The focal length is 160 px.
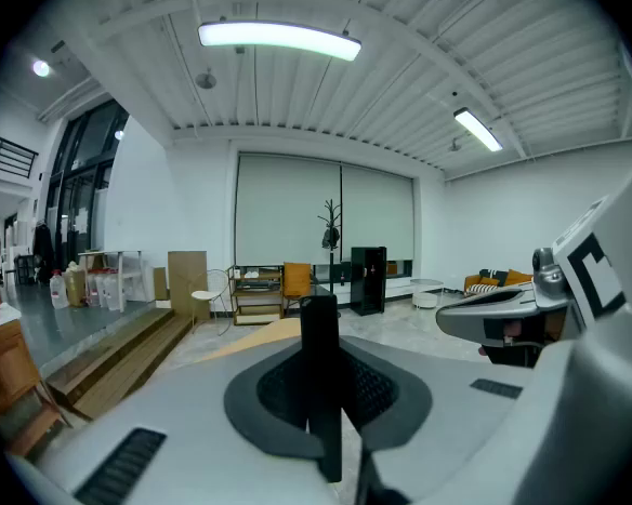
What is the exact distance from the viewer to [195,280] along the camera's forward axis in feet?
6.792

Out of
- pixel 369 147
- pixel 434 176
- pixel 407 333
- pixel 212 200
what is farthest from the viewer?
pixel 434 176

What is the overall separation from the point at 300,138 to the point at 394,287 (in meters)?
3.128

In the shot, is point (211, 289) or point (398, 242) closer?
point (211, 289)

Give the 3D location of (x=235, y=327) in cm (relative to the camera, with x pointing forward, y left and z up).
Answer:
(198.4, 110.6, -101.5)

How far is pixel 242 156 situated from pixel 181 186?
1.096 metres

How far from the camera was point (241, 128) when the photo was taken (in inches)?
81.28

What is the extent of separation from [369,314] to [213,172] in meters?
3.281

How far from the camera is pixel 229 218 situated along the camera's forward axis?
7.295 feet

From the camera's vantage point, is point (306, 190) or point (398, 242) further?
point (398, 242)

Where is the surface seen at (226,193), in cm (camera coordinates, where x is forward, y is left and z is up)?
(218.2, 132.4, 88.5)

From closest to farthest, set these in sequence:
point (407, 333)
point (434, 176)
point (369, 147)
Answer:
point (407, 333)
point (369, 147)
point (434, 176)

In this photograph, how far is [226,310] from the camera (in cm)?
222.1

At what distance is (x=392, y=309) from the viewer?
8.491 ft

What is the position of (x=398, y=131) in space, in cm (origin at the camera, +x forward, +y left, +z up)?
(216.4, -135.7, 202.9)

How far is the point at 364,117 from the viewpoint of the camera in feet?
6.389

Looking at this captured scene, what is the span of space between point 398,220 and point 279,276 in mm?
2676

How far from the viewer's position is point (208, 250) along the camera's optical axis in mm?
2150

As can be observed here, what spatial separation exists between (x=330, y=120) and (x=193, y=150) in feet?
7.201

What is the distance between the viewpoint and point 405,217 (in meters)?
3.234

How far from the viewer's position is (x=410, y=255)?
331.9 centimetres

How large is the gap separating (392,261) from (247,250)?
10.191 feet
